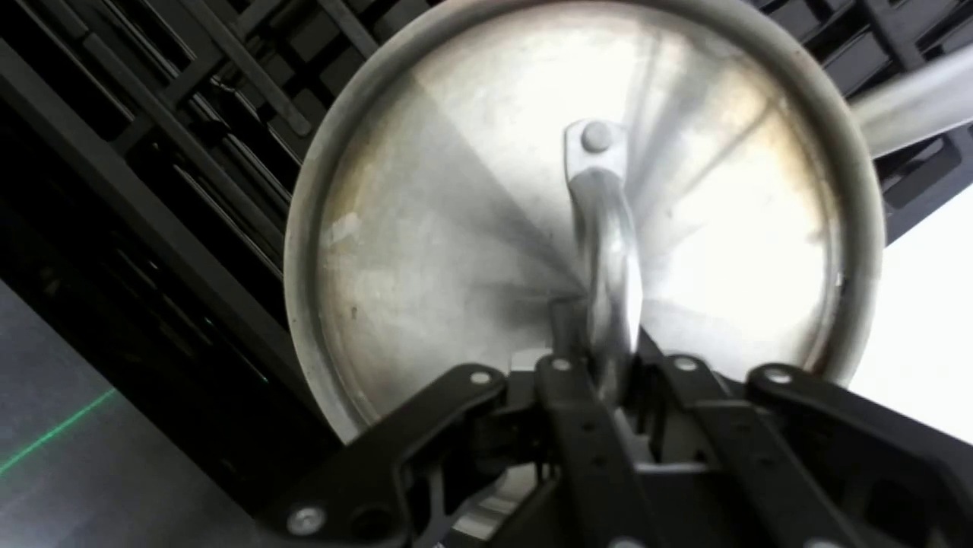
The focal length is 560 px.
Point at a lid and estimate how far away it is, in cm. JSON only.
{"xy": [434, 253], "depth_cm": 19.1}
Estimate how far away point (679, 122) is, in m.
0.180
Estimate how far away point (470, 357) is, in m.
0.190
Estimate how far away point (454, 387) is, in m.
0.116
